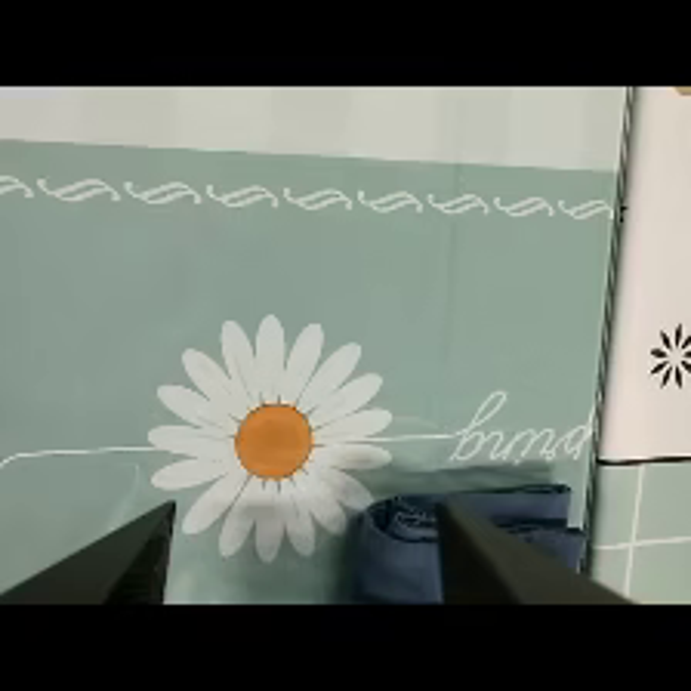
Query: Out of the spot at pixel (134, 559) and the spot at pixel (32, 291), which one is the farther away?
Result: the spot at pixel (32, 291)
Query: Does the spot at pixel (235, 118) fall at a range of less than 9 inches from the camera?
Result: nope
Query: Seen from the camera, which is farther off, the spot at pixel (171, 276) or the spot at pixel (615, 516)?
Result: the spot at pixel (615, 516)
Query: How far off is the spot at pixel (316, 257) from whoever took this picture?
Result: around 13.2 inches
Query: Report the depth value at the spot at pixel (652, 294).
Result: around 14.9 inches
